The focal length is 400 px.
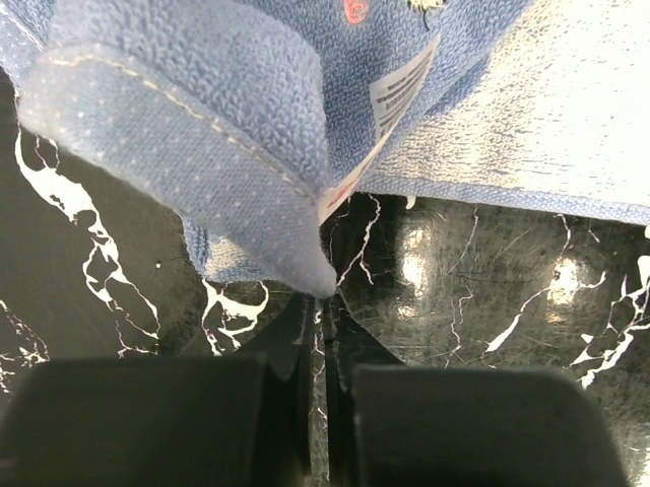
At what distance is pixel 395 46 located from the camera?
10.9cm

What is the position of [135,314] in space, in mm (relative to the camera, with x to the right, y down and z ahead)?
(-79, 28, 162)

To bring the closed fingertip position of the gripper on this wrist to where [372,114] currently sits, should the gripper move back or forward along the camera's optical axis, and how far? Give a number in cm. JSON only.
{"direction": "back", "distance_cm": 3.3}

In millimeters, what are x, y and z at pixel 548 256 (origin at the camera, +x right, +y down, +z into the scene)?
(80, 3, 141)

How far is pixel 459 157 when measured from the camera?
12.7cm

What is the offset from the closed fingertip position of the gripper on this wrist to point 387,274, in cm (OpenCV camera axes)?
(2.5, -0.9, -0.1)

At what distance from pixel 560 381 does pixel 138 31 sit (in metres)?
0.093

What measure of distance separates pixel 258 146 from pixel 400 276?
7.8 cm

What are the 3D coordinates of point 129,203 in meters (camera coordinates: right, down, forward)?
(-0.073, -0.016, 0.145)

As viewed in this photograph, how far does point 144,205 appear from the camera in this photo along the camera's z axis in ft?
0.477

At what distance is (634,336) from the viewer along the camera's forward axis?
0.150 metres

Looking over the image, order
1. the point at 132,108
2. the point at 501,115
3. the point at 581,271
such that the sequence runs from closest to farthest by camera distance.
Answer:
the point at 132,108 → the point at 501,115 → the point at 581,271

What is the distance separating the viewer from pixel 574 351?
0.154m

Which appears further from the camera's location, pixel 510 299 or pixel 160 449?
pixel 510 299

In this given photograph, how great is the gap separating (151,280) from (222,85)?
0.316 feet

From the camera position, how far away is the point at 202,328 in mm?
162

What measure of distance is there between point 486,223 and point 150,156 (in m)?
0.109

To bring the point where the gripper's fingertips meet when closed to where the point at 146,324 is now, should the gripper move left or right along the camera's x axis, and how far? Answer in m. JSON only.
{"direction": "left", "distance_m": 0.073}

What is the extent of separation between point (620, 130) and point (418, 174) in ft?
0.199

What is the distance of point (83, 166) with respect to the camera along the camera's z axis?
0.142 meters

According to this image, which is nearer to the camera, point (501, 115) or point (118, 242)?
point (501, 115)

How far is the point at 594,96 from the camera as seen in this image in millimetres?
114

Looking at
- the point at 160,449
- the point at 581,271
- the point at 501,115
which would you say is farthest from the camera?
the point at 581,271

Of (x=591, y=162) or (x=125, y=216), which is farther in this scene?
(x=125, y=216)

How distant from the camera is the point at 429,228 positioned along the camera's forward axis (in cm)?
14.1

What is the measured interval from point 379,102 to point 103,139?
0.073 m

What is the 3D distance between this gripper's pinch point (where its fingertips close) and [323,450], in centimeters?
8.1
